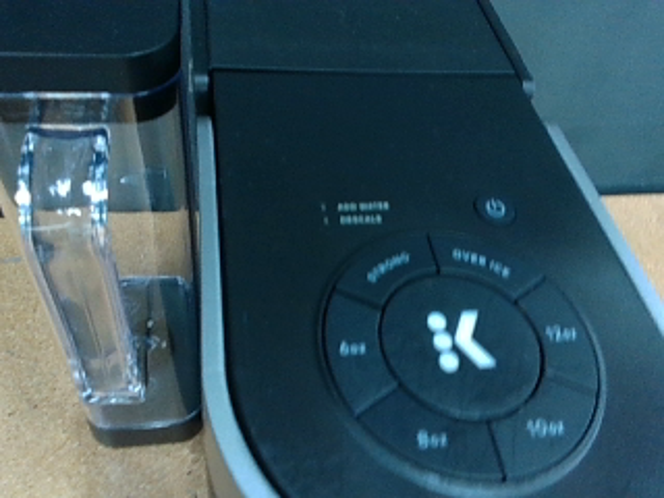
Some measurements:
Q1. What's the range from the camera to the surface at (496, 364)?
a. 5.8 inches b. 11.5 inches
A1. a

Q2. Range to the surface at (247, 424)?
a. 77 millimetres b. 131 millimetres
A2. b

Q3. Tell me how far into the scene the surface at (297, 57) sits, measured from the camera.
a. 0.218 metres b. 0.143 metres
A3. a

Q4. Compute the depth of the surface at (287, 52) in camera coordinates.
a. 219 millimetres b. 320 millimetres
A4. a

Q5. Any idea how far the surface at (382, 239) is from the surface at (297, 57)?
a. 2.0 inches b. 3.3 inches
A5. b

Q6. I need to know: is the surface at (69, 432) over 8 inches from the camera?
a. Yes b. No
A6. a

